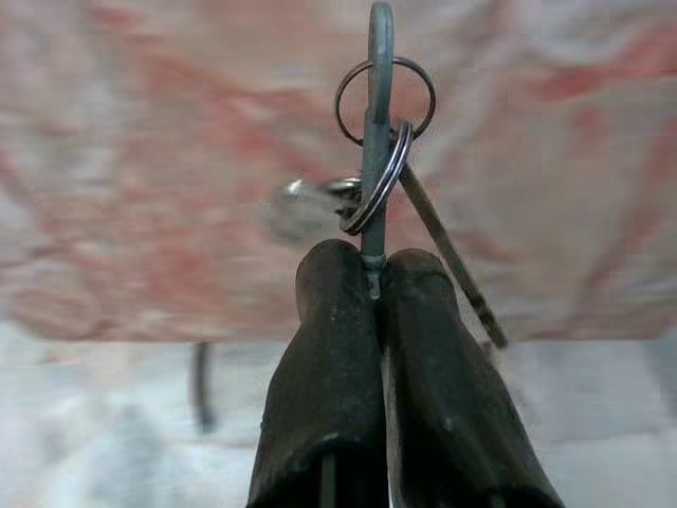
The z-distance from the camera to the point at x=508, y=245 is 41.5 centimeters.
The z-distance from the camera to the point at x=8, y=412 is 80.2 centimeters.
In the real scene, the point at x=8, y=412 and the point at x=59, y=230 are separated by 60.9 centimeters, point to point.
For the point at x=83, y=232 versus the point at x=657, y=377, closer to the camera is the point at x=83, y=232.
The camera depth at the point at x=194, y=428 is 76.8 centimeters.
The point at x=83, y=232 and the point at x=657, y=377 sit about 100.4 centimeters from each other.
